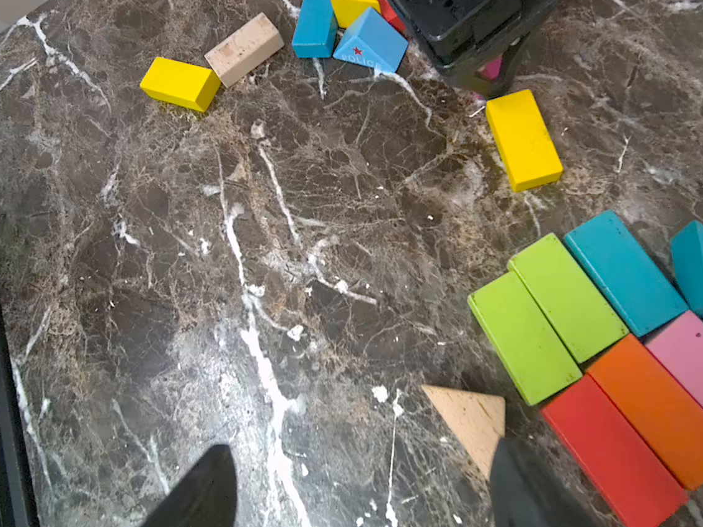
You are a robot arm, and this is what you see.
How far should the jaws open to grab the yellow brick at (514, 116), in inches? About 1.2 inches
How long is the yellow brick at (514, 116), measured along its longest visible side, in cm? About 6.1 centimetres
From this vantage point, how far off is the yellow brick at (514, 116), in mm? About 267 millimetres
